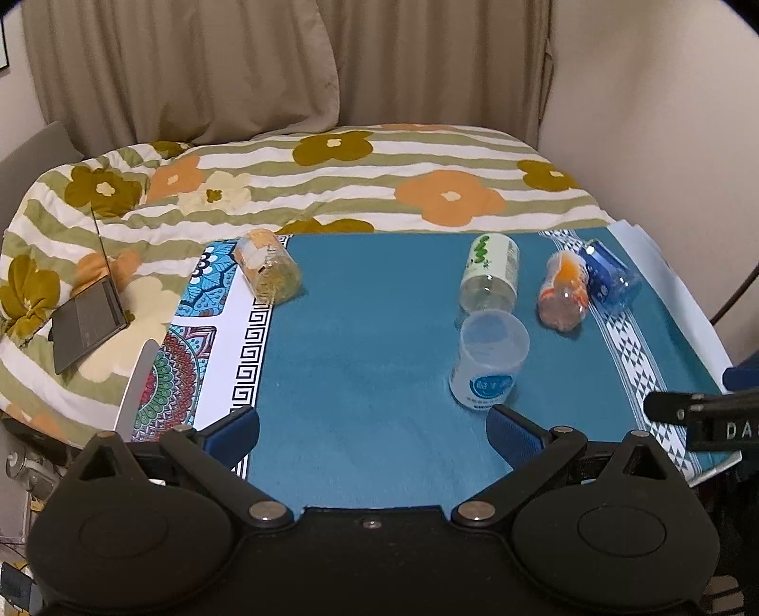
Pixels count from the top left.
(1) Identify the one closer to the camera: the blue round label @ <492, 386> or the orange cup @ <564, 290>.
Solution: That's the blue round label.
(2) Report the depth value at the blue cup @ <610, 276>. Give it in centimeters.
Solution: Close to 35.3 centimeters.
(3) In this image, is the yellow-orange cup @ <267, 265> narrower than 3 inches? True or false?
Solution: true
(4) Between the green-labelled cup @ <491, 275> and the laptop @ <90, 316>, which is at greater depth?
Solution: The laptop, it's more distant.
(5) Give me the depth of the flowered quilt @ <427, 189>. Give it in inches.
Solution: Approximately 35.4 inches.
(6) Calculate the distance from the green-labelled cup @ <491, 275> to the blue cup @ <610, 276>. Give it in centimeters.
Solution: It's about 17.0 centimeters.
